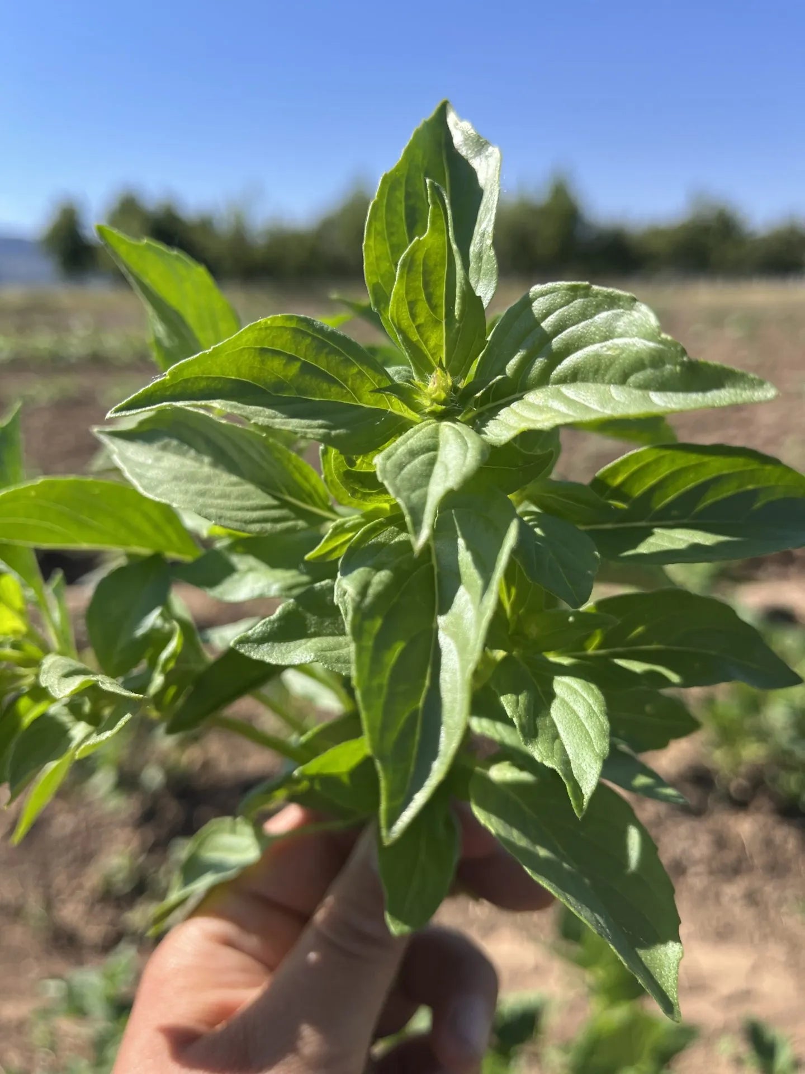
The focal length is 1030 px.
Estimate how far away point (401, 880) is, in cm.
18.2
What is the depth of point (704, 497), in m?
0.171
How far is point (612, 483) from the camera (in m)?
0.174
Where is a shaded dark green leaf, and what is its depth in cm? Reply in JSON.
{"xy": [590, 867], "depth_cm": 17.4}
